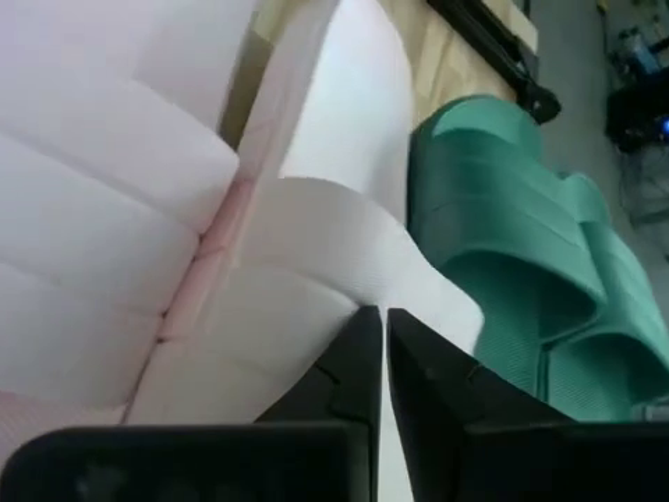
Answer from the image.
(1) Guess how far pixel (429, 155) is from the lens.
[A] 16 centimeters
[B] 22 centimeters
Solution: [B]
(2) How much distance lies between pixel (429, 155) and pixel (587, 82), point to point?
[A] 358 centimeters
[B] 573 centimeters
Solution: [A]
(3) How much distance separates the camera from pixel (151, 180)?
[A] 10 centimeters
[B] 16 centimeters
Solution: [A]
(4) Pixel (406, 439) and pixel (442, 264): which is further from the camera?
[A] pixel (406, 439)
[B] pixel (442, 264)
Solution: [B]
(5) Depth to pixel (29, 177), please.
[A] 9 centimeters
[B] 2 centimeters
[C] 5 centimeters
[D] 19 centimeters
Solution: [A]
